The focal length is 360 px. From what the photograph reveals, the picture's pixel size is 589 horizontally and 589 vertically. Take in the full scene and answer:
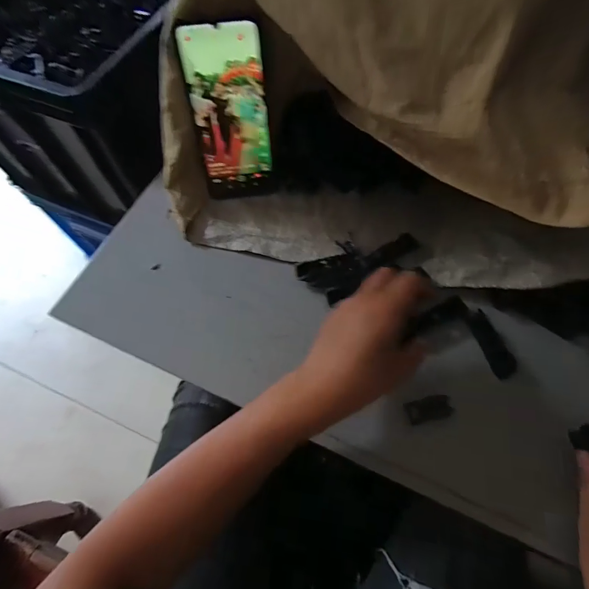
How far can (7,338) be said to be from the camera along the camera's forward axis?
1196 mm

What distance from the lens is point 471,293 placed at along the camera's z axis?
0.365m

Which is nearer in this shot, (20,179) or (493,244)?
(493,244)

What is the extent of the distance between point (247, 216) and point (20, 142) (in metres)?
0.453

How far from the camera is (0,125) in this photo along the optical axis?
56.9 centimetres

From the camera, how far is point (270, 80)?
1.238ft

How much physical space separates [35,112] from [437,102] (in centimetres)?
53.0

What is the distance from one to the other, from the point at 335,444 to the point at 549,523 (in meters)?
0.176

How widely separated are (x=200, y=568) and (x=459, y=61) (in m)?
0.524

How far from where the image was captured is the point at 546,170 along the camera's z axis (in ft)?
0.805

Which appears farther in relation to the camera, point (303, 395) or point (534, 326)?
point (534, 326)

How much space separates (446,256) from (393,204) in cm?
8.7

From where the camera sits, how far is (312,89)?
1.268ft

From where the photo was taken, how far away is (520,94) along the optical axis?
0.845 ft

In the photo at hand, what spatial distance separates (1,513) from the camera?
541mm

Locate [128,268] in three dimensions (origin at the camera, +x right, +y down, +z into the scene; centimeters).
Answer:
(-18.2, -2.8, 39.5)

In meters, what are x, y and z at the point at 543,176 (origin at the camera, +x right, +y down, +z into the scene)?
(0.169, -0.080, 0.244)

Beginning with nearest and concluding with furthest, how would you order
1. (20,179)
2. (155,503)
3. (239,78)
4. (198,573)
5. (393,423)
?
(155,503), (393,423), (239,78), (198,573), (20,179)

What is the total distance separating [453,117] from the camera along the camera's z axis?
9.96 inches

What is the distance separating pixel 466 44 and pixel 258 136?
21.2 cm

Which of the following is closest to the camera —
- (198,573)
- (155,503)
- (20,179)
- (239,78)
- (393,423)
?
(155,503)

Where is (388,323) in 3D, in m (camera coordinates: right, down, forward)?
(0.068, 0.021, 0.260)

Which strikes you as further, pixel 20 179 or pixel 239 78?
pixel 20 179
